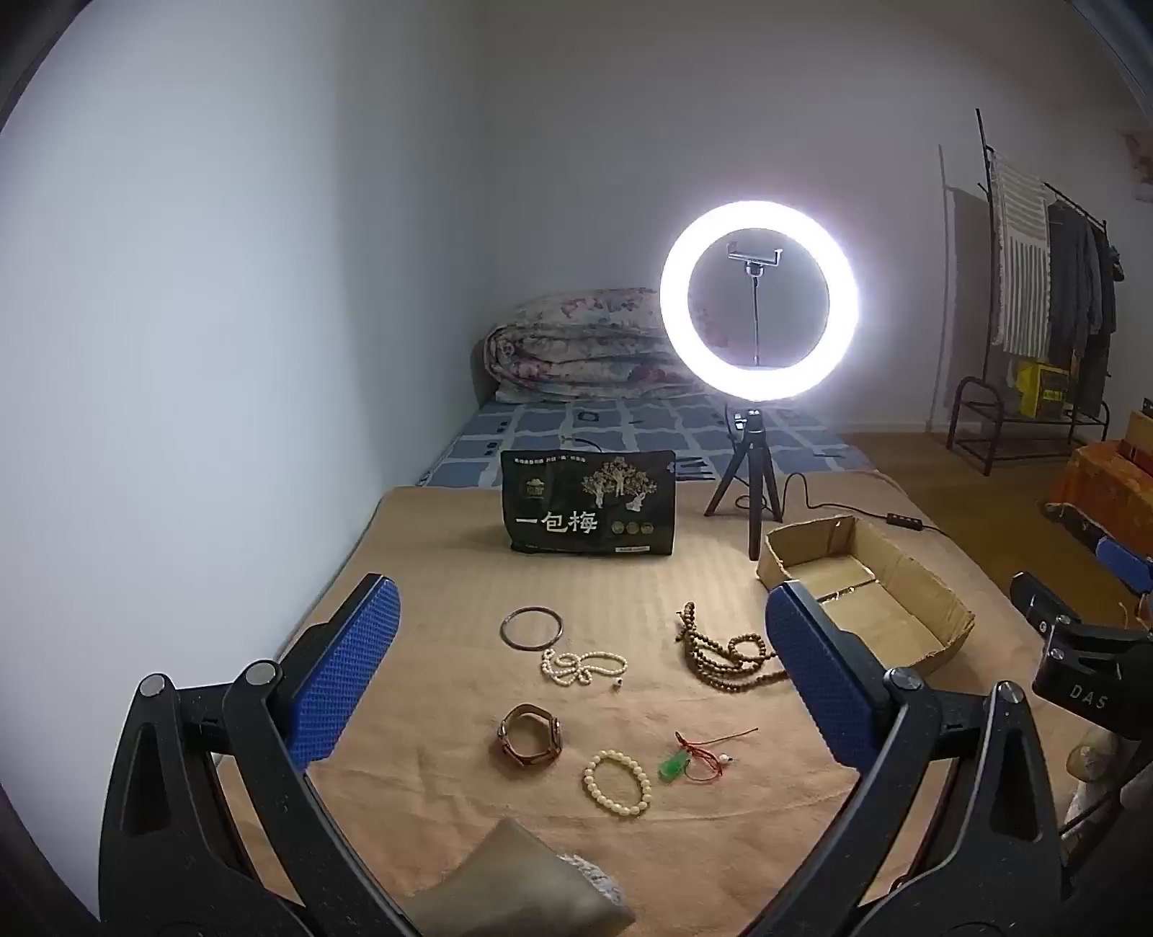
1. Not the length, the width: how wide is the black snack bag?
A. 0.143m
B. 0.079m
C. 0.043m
A. 0.143m
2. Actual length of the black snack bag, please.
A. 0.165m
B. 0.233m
B. 0.233m
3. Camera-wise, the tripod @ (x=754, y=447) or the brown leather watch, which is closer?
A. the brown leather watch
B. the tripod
A. the brown leather watch
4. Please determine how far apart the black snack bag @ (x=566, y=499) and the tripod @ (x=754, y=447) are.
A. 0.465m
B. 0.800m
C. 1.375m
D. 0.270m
D. 0.270m
